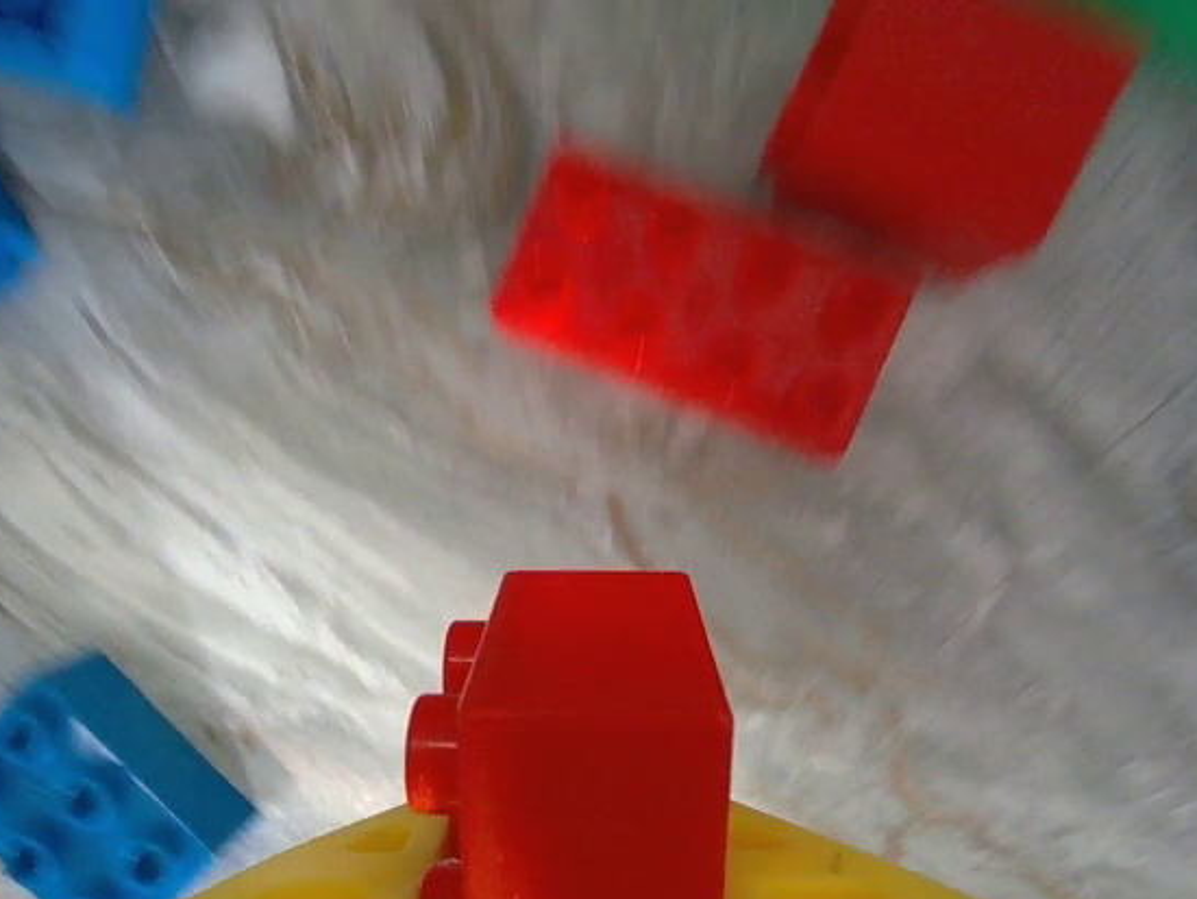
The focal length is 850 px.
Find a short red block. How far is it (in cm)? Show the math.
Pixel: (595, 723)
Edge pixels: (458, 808), (725, 808)
Span in the image = 725 − 458 = 267 px
Real span ≈ 1.9 cm
Distance = focal length × real span / span in the image = 850 × 1.9 / 267 = 6.0 cm
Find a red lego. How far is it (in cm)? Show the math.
Pixel: (943, 120)
Edge pixels: (815, 51), (1076, 176)
Span in the image = √((1076 − 815)² + (176 − 51)²) = 289 px
Real span ≈ 4.3 cm
Distance = focal length × real span / span in the image = 850 × 4.3 / 289 = 12.6 cm
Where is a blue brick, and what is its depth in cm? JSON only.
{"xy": [103, 810], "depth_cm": 15.1}
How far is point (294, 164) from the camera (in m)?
0.160
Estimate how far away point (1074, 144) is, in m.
0.122
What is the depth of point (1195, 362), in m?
0.153
